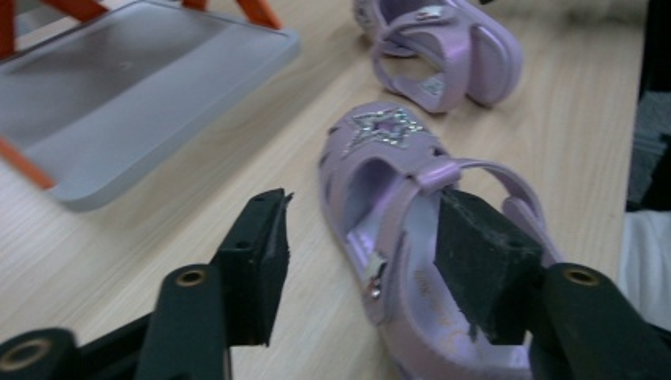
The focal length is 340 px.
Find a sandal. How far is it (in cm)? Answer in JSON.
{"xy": [440, 30], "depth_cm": 21.9}
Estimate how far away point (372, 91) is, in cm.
27.8
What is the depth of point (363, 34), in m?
0.340
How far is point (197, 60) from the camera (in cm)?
30.9
